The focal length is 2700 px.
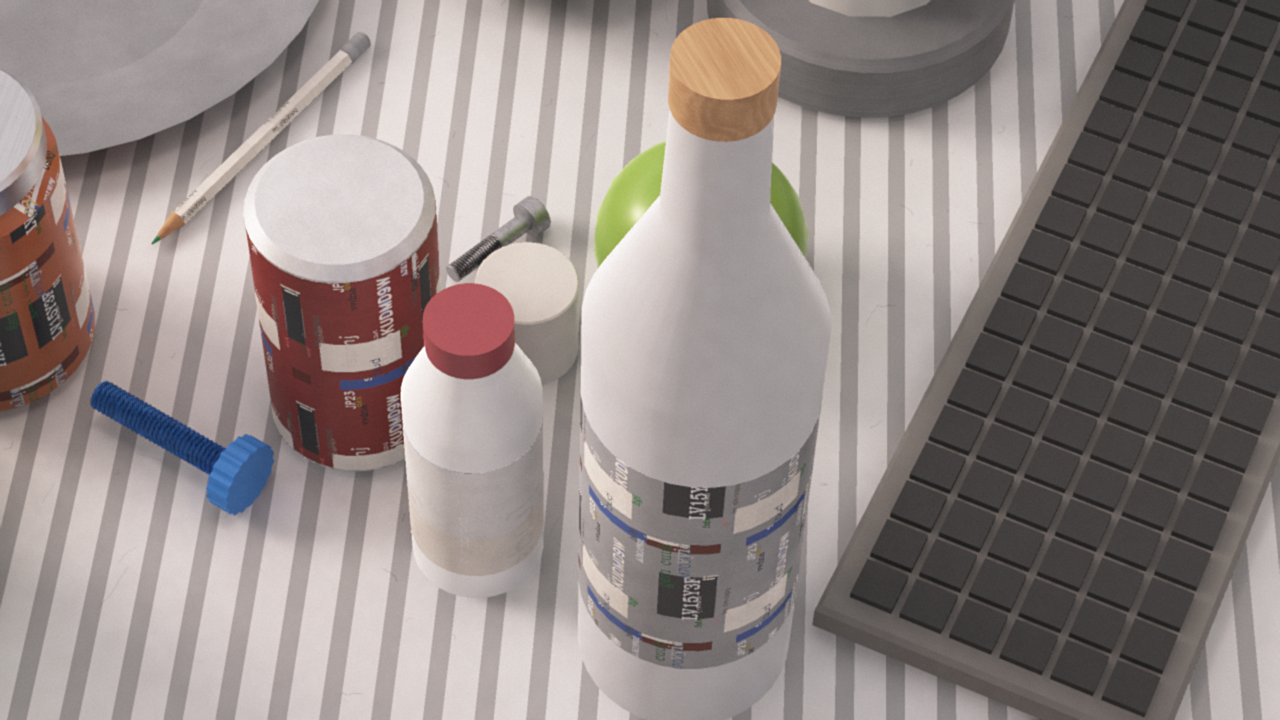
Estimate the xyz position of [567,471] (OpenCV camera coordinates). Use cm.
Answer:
(-2.7, 4.2, 101.0)

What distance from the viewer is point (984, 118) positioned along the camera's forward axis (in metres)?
1.12

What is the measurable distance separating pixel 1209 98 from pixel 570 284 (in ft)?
0.94

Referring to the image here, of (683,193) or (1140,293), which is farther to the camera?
(1140,293)

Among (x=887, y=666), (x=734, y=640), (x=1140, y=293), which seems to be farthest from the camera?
(x=1140, y=293)

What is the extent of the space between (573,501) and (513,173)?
16.1 centimetres

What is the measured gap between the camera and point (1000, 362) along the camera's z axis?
102.4cm

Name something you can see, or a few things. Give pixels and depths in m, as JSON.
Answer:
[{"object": "bottle", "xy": [473, 446], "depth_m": 0.900}]

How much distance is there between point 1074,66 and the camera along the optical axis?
1139mm

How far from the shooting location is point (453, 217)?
1082mm

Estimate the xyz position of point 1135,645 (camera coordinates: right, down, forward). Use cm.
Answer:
(17.5, 10.1, 95.1)

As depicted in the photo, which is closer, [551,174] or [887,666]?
[887,666]

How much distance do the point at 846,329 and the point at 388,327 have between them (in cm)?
20.3

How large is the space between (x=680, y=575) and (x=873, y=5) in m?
0.33

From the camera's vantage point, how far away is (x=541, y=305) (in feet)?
3.30

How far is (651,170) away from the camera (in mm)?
1006

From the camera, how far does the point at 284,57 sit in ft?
3.71

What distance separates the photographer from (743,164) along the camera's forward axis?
742 mm
